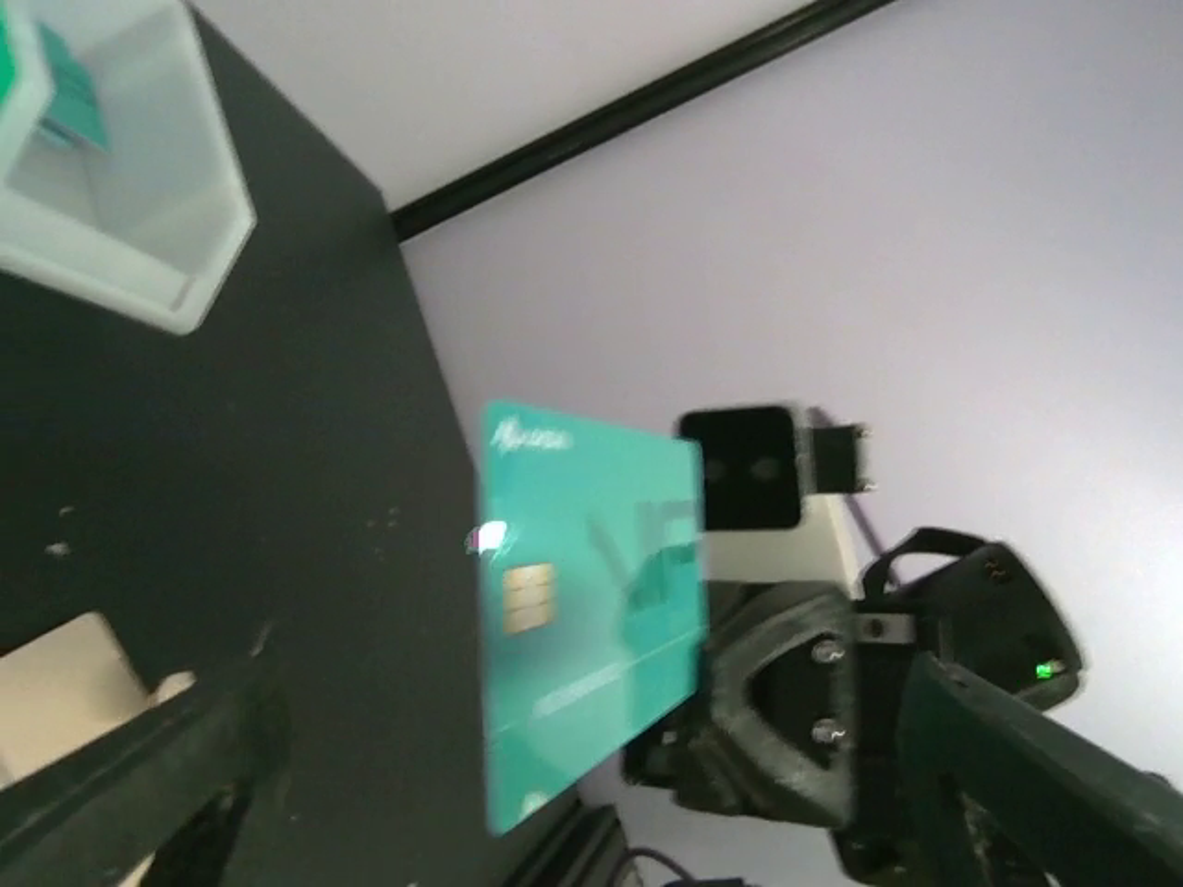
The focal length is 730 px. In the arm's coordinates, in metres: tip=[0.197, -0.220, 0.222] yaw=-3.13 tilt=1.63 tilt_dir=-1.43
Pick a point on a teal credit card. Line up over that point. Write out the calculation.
Teal credit card: at (594, 605)
Spot straight below the gripper: (550, 717)
Error right in the picture ~ -0.003 m
Error up in the picture ~ 0.019 m
Picture right, in the arm's axes = (cos(yaw), sin(yaw)) = (cos(-3.13), sin(-3.13)) = (-1.000, -0.012)
Picture up, in the arm's axes = (-sin(yaw), cos(yaw)) = (0.012, -1.000)
Move = error right * picture right + error up * picture up = -0.003 * (-1.000, -0.012) + 0.019 * (0.012, -1.000) = (0.003, -0.019) m
Goal = tip + move = (0.197, -0.220) + (0.003, -0.019) = (0.200, -0.239) m
Distance to move = sqrt(0.003**2 + (-0.019)**2) = 0.019 m
Already lined up (within 0.02 m)? 0.019 < 0.02, so yes
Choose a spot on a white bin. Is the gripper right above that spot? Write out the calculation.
White bin: at (137, 226)
Spot straight below the gripper: (550, 717)
Error right in the picture ~ -0.155 m
Error up in the picture ~ 0.294 m
Picture right, in the arm's axes = (cos(yaw), sin(yaw)) = (cos(-3.13), sin(-3.13)) = (-1.000, -0.012)
Picture up, in the arm's axes = (-sin(yaw), cos(yaw)) = (0.012, -1.000)
Move = error right * picture right + error up * picture up = -0.155 * (-1.000, -0.012) + 0.294 * (0.012, -1.000) = (0.159, -0.292) m
Goal = tip + move = (0.197, -0.220) + (0.159, -0.292) = (0.356, -0.512) m
Distance to move = sqrt(0.159**2 + (-0.292)**2) = 0.332 m
Lined up (within 0.02 m)? 0.332 >= 0.02, so no
